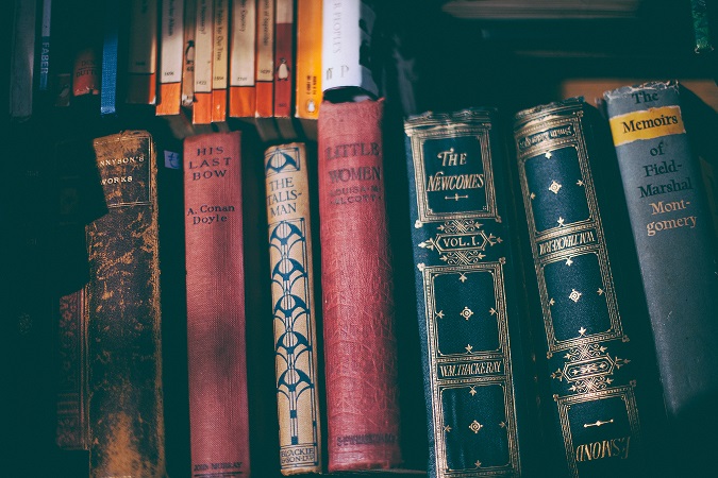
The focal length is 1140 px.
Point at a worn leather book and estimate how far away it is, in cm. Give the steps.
Pixel: (356, 288)
Opposite edges: (350, 103), (366, 466)
Size in the image = √((366 − 350)² + (466 − 103)²) = 363 px
Physical size ≈ 18.8 cm
Depth = focal length × physical size ÷ size in the image = 1140 × 18.8 ÷ 363 = 59.0 cm
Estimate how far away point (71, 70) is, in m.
0.642
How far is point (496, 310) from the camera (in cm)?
58.5
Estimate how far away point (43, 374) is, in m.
0.604
